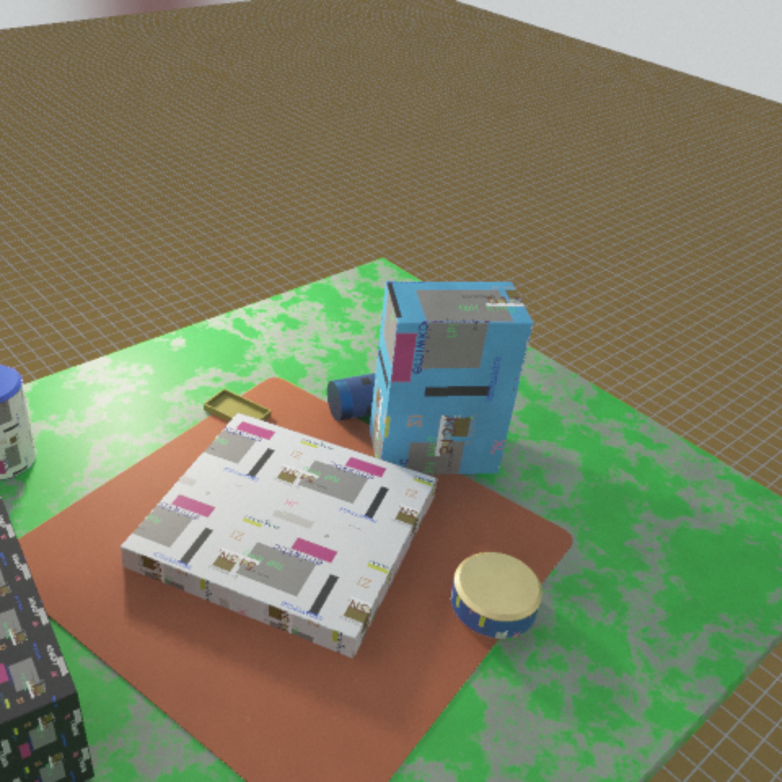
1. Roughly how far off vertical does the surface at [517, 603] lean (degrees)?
89 degrees.
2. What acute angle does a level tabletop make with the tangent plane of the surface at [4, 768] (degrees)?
90 degrees.
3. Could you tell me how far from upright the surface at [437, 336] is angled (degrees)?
0 degrees.
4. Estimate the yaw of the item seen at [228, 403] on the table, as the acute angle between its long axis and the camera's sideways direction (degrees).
30 degrees.
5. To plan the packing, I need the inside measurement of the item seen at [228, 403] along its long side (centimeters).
7 centimetres.
